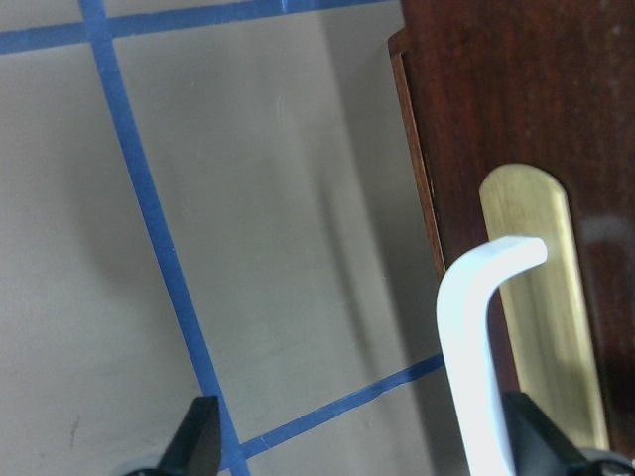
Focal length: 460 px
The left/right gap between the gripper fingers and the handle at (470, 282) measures 3.2 centimeters to the right.
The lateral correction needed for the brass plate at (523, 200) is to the right.
